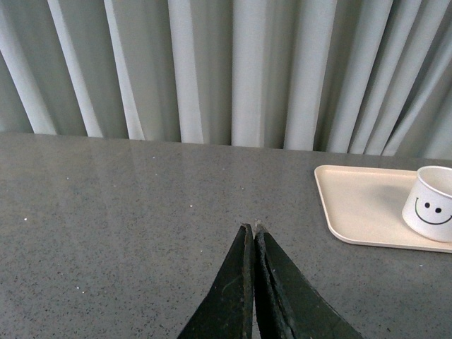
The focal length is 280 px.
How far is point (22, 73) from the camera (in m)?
0.651
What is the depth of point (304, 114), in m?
0.640
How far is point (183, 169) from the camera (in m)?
0.607
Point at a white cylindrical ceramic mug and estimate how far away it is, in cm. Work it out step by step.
Pixel: (427, 210)
Edges: (427, 166), (427, 236)
Apparent span = 236 − 166 = 70 px
Actual span ≈ 11.1 cm
Depth = focal length × actual span ÷ apparent span = 280 × 11.1 ÷ 70 = 44.4 cm
